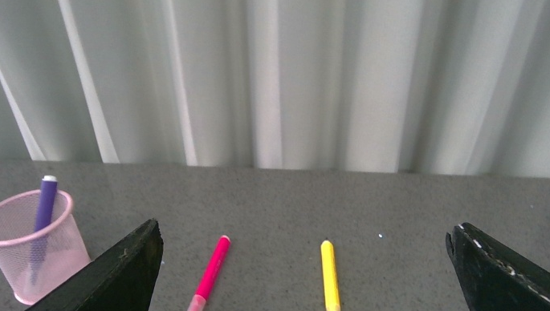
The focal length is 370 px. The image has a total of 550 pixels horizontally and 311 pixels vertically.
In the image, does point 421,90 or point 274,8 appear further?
point 421,90

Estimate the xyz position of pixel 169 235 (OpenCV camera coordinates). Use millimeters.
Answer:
(-144, 109, 507)

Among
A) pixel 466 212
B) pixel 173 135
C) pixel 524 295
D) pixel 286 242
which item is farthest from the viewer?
pixel 173 135

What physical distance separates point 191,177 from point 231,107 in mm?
140

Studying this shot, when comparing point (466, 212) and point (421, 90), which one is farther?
point (421, 90)

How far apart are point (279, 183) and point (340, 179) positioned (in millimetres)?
102

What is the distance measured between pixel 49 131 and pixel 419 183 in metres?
0.657

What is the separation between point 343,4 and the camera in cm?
54.0

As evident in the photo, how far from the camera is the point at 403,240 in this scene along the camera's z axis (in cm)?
48.5

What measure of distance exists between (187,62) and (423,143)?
1.392 feet

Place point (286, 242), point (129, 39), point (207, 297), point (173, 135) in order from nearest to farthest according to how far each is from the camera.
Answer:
point (207, 297)
point (286, 242)
point (129, 39)
point (173, 135)

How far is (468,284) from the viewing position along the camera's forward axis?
0.092 meters

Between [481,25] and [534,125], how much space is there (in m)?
0.212

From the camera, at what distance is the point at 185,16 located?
522 mm

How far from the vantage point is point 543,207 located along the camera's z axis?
549 millimetres

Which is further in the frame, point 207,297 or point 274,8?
point 274,8

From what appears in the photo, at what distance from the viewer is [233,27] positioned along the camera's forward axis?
1.870ft

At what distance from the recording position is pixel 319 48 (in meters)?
0.565

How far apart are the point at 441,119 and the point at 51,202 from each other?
57.6 cm

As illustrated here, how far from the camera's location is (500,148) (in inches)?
25.65

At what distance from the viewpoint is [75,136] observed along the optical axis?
0.707 metres

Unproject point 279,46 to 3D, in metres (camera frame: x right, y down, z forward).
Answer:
(0.005, -0.156, 0.532)

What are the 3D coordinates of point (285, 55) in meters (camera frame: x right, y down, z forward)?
(0.015, -0.146, 0.543)
